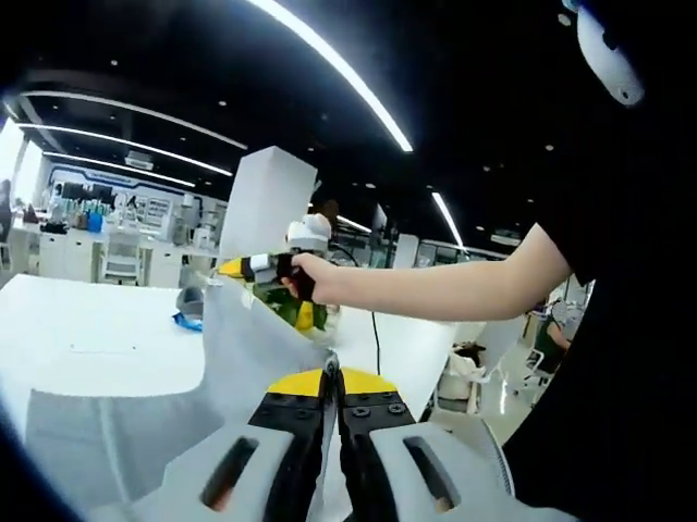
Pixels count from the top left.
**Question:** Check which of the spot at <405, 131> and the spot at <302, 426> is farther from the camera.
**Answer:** the spot at <405, 131>

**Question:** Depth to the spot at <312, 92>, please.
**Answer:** ~214.5cm

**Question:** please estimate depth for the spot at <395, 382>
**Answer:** ~62.6cm

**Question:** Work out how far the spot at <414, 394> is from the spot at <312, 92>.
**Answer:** ~291.6cm

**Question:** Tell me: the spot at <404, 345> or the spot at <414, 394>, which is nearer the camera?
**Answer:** the spot at <414, 394>

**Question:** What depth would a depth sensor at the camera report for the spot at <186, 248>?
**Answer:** ~269.5cm

